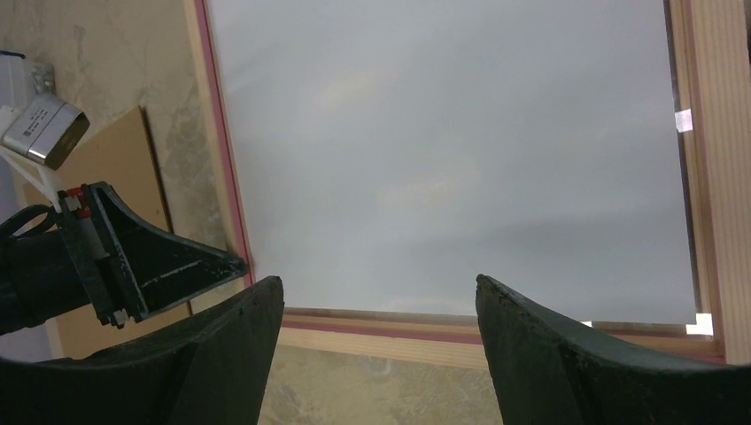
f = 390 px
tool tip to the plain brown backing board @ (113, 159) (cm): 44.3
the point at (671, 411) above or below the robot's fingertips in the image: below
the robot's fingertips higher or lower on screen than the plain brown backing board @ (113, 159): lower
